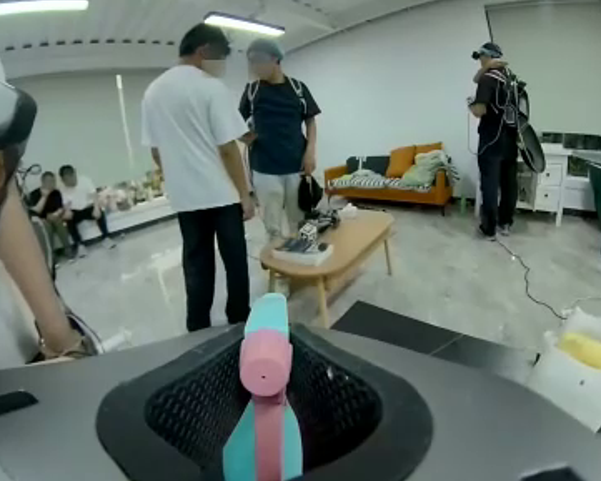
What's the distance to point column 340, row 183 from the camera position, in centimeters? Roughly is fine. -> 343 centimeters.
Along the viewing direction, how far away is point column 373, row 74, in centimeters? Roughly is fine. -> 307 centimeters.
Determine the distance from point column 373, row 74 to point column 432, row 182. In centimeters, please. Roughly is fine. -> 178 centimeters.
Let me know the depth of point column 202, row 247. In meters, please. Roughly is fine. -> 1.13 meters.
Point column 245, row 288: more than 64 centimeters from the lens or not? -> Yes.
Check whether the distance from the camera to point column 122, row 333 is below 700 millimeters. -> No.
